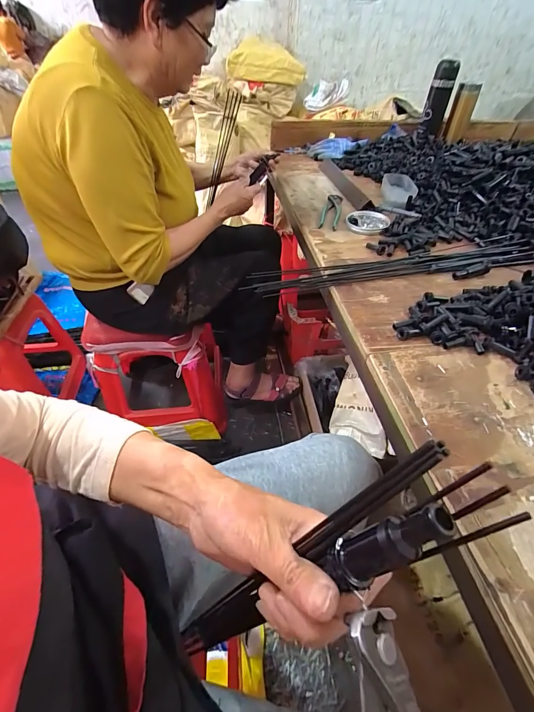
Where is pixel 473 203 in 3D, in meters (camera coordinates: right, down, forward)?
(0.454, -0.339, 0.739)

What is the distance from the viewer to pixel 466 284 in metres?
0.574

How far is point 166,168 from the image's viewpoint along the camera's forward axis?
67.3cm

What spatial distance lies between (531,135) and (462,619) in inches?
55.53

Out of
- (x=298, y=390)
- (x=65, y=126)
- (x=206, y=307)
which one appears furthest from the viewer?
(x=298, y=390)

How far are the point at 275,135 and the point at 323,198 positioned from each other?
1.294 ft

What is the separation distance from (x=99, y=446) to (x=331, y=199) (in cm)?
71.8

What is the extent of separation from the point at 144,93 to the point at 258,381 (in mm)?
749

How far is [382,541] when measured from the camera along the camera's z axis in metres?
0.162

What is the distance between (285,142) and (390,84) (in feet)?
5.747

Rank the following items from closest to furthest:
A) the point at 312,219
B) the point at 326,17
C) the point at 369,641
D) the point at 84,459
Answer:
the point at 369,641, the point at 84,459, the point at 312,219, the point at 326,17

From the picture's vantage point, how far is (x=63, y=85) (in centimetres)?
50.2

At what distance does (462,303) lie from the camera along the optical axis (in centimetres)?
49.5

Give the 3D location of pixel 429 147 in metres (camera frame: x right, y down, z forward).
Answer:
(0.431, -0.558, 0.878)

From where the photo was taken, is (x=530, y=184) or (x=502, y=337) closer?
(x=502, y=337)

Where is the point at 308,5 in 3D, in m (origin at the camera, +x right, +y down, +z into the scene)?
(0.242, -2.089, 1.894)

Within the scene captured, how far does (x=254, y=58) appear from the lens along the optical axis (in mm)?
1721

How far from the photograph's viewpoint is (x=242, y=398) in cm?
108.1

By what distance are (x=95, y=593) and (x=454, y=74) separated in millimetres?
1362

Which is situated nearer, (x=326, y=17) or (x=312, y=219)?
(x=312, y=219)

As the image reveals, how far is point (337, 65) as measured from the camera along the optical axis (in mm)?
2041

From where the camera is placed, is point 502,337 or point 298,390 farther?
point 298,390

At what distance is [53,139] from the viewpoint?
53.7cm
